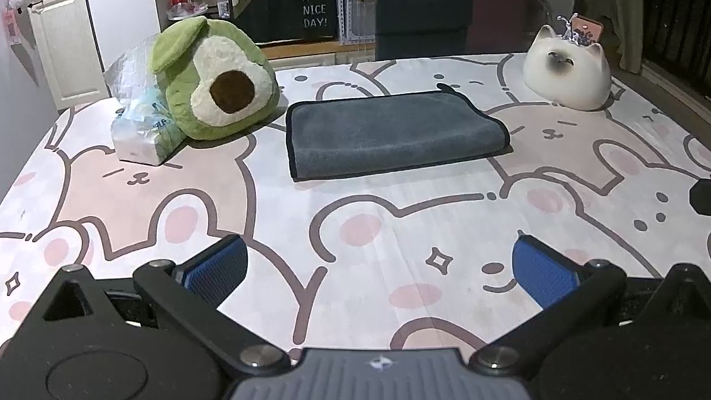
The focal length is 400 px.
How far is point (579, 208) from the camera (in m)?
0.454
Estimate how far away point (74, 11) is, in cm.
173.5
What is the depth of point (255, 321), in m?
0.331
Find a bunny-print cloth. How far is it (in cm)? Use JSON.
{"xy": [381, 237], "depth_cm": 42.4}
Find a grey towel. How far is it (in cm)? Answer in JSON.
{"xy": [392, 132], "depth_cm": 57.4}
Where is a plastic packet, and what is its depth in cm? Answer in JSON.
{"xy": [141, 124], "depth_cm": 49.2}
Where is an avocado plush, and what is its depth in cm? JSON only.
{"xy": [214, 86], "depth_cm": 53.9}
